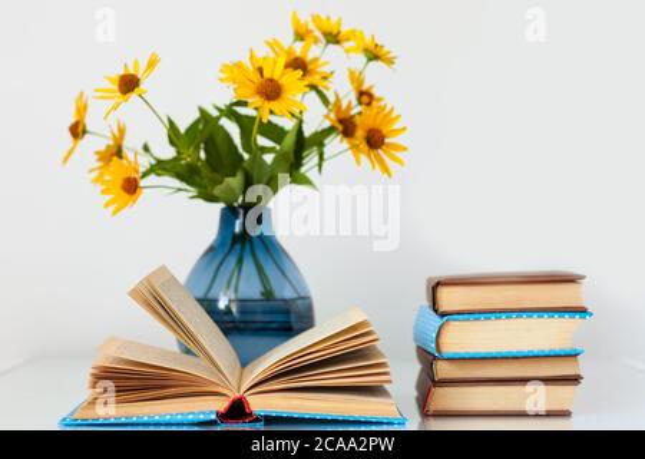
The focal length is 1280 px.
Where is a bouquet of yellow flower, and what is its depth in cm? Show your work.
Pixel: (252, 122)
Edge pixels: (63, 162), (393, 62)
Size in the image = √((393 - 63)² + (162 - 62)²) = 345 px
Physical size ≈ 32.1 cm
Distance from the camera = focal length · physical size / size in the image = 1280 · 32.1 / 345 = 119.1 cm
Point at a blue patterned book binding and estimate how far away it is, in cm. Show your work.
Pixel: (214, 419)
Edge pixels: (59, 422), (406, 419)
Size in the image = √((406 - 59)² + (422 - 419)²) = 347 px
Physical size ≈ 27.0 cm
Distance from the camera = focal length · physical size / size in the image = 1280 · 27.0 / 347 = 99.6 cm
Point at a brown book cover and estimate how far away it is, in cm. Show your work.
Pixel: (433, 386)
Edge pixels: (417, 395), (569, 403)
Size in the image = √((569 - 417)² + (403 - 395)²) = 152 px
Physical size ≈ 12.7 cm
Distance from the camera = focal length · physical size / size in the image = 1280 · 12.7 / 152 = 106.9 cm
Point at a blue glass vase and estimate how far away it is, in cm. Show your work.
Pixel: (251, 284)
Edge pixels: (227, 207), (270, 349)
Size in the image = √((270 - 227)² + (349 - 207)²) = 148 px
Physical size ≈ 13.7 cm
Distance from the camera = focal length · physical size / size in the image = 1280 · 13.7 / 148 = 118.5 cm
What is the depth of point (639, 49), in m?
1.470
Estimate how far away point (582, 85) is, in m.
1.476
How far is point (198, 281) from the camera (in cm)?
118.1
